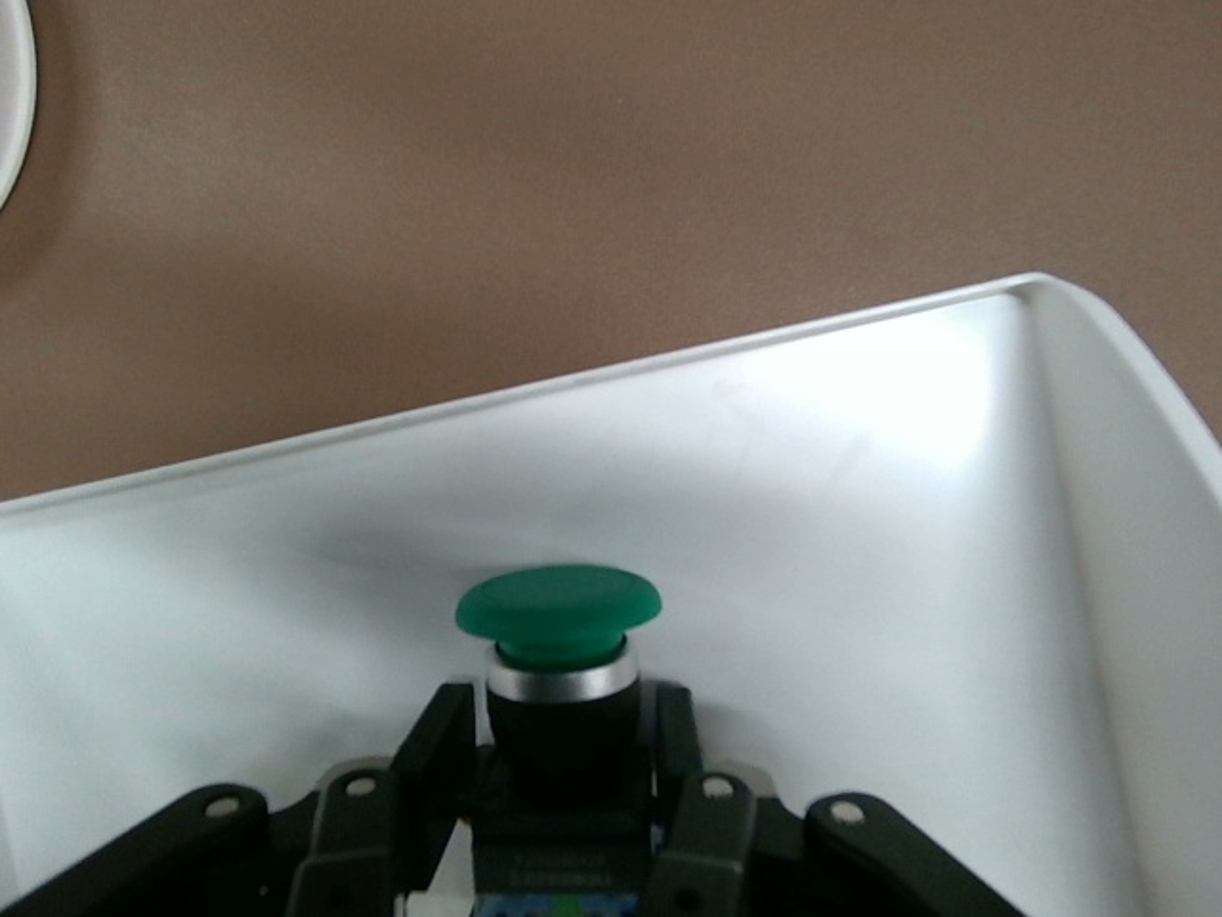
Question: Depth reading at the green-capped button? Report lengths in inches. No need to be exact.
Answer: The distance between the lens and the green-capped button is 5 inches.

